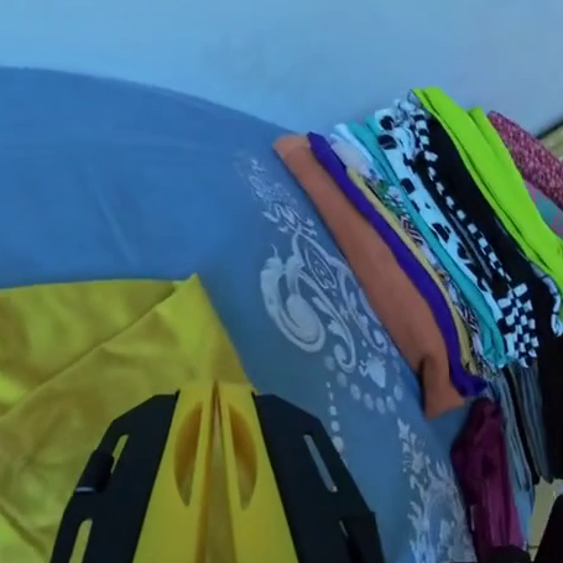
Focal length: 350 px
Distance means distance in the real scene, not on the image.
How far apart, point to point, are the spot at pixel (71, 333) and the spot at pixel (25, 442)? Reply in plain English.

The vector from the spot at pixel (71, 333) to the spot at pixel (25, 442) has a length of 94 mm.

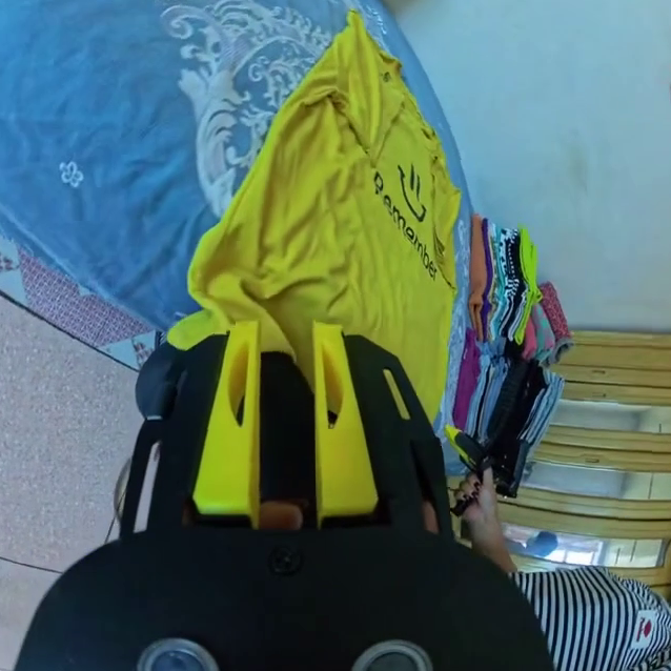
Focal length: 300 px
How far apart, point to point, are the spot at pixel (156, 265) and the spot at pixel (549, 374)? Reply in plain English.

The vector from the spot at pixel (156, 265) to the spot at pixel (549, 374) has a length of 2114 mm.

